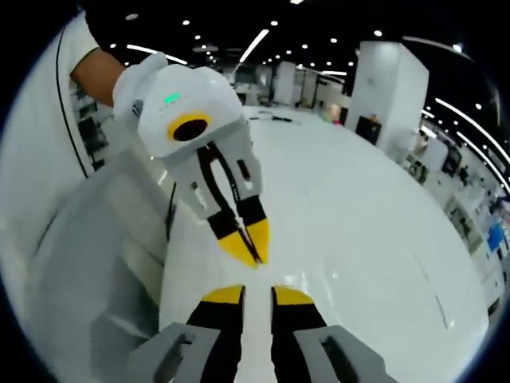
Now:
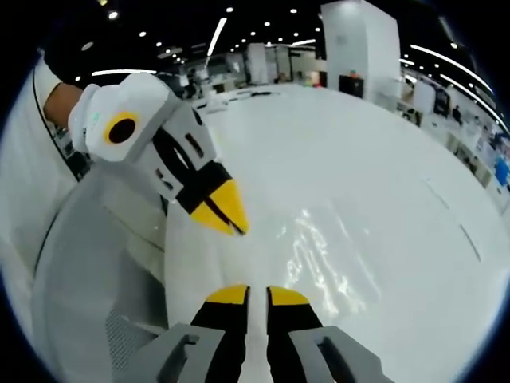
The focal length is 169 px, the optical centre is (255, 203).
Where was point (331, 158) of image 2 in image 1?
[334, 210]
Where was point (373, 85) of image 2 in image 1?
[389, 133]
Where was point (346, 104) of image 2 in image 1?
[359, 148]
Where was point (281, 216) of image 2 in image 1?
[279, 259]
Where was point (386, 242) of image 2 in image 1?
[362, 299]
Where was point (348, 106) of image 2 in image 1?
[361, 151]
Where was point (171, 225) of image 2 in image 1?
[175, 238]
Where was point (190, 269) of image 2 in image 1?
[188, 288]
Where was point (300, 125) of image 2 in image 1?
[313, 166]
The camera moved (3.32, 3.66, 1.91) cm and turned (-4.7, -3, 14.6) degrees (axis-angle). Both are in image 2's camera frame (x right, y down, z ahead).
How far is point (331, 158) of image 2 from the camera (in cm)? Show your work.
In image 1: (334, 210)
Lens distortion: too large to triangulate
Depth by eye ≈ 34.3 cm
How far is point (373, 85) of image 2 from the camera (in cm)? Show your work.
In image 1: (389, 133)
Lens distortion: too large to triangulate
Depth by eye ≈ 143.8 cm
